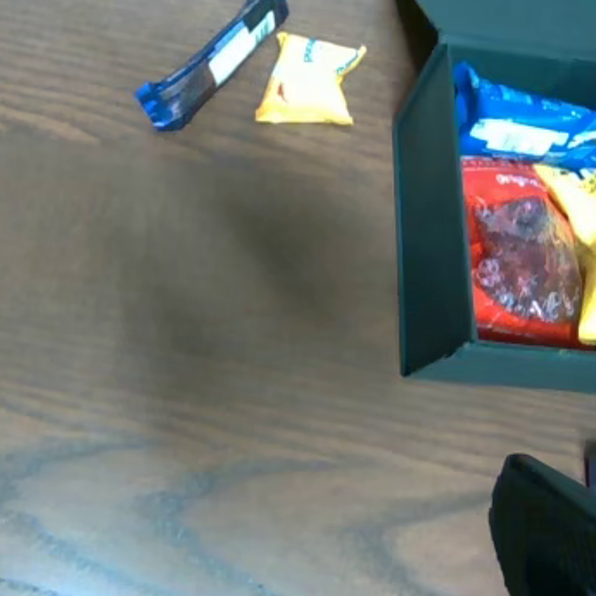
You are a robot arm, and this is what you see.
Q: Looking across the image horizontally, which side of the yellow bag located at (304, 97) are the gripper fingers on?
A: Left.
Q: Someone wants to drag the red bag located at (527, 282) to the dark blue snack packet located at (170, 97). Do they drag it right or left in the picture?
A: Left.
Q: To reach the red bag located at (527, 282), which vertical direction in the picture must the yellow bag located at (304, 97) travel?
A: Down.
